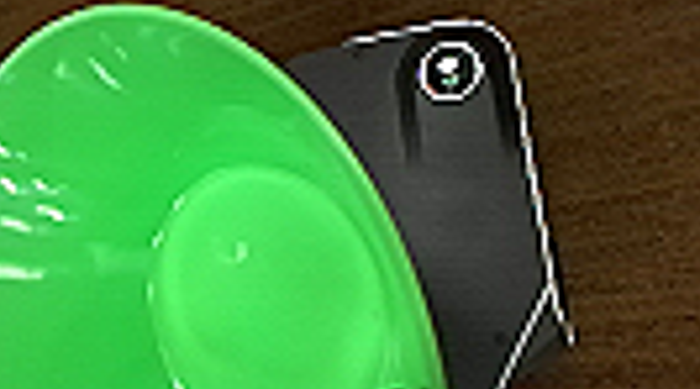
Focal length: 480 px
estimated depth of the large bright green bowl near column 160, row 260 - 0.189 m
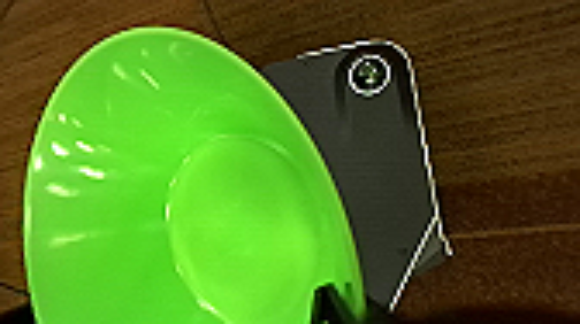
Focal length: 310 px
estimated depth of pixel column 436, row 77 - 0.651 m
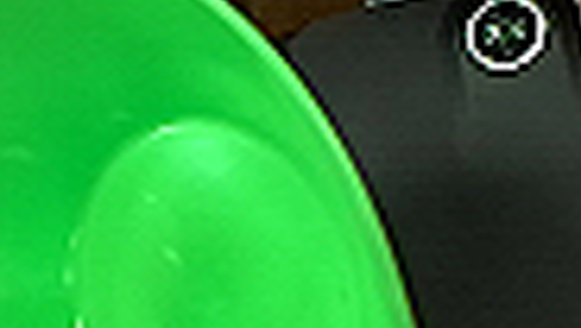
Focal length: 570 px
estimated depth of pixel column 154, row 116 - 0.177 m
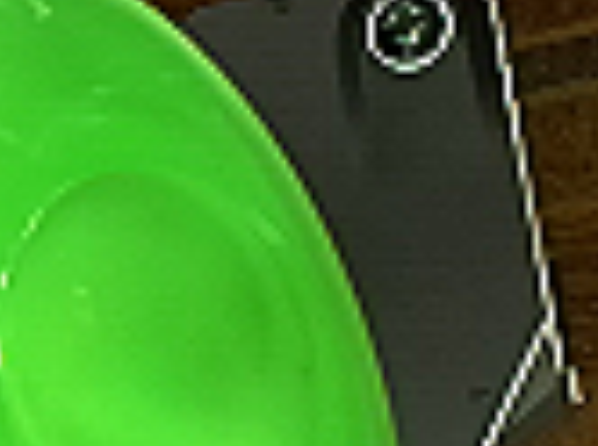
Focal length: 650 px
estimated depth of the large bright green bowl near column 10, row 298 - 0.176 m
